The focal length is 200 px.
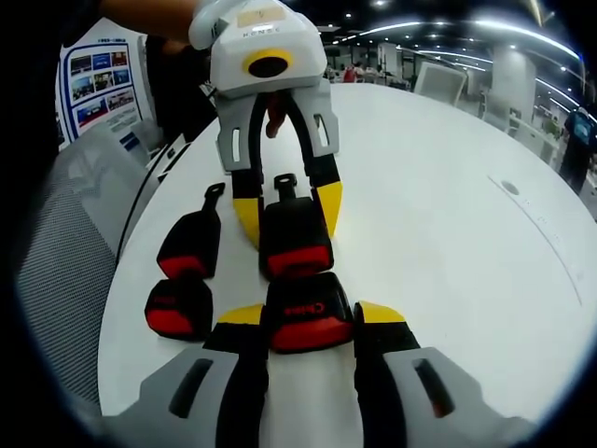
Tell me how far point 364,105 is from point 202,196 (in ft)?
1.89

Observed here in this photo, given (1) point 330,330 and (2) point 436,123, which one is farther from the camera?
(2) point 436,123

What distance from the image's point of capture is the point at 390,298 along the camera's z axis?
5.10 inches

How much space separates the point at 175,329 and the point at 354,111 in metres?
0.59

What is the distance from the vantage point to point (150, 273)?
159mm

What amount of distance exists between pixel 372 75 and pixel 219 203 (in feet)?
16.68

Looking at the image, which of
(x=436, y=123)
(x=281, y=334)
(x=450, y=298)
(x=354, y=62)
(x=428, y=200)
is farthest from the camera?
(x=354, y=62)

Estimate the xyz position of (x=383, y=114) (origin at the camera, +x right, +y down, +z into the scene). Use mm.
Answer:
(220, -296, 455)

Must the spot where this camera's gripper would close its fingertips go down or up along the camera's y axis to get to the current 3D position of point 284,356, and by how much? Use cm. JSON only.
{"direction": "down", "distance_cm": 2.6}

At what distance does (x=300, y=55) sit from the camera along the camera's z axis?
91 millimetres

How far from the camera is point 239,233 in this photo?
0.19 metres

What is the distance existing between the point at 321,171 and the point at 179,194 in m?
0.24

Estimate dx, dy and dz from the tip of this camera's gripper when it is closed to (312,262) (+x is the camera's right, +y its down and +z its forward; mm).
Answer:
(1, -34, 5)

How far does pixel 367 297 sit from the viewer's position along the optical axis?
5.24 inches

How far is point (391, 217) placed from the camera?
0.19 m

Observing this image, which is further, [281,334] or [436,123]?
[436,123]

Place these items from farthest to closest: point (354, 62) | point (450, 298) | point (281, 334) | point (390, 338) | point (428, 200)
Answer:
point (354, 62) → point (428, 200) → point (450, 298) → point (281, 334) → point (390, 338)

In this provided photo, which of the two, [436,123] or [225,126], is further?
[436,123]

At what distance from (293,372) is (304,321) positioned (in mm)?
41

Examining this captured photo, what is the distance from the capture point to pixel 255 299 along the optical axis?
13.9 centimetres

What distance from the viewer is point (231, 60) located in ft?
0.28

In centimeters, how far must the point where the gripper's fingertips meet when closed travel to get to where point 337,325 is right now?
3.2

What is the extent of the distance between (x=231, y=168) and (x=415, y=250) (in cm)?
17.2

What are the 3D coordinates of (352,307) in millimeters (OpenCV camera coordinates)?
(34, 61, 128)

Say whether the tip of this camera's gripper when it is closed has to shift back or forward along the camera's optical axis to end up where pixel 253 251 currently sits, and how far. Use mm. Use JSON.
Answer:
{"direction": "forward", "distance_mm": 49}

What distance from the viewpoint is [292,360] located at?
0.10 metres

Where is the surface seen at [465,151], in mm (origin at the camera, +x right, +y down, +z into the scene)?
(348, -151, 298)
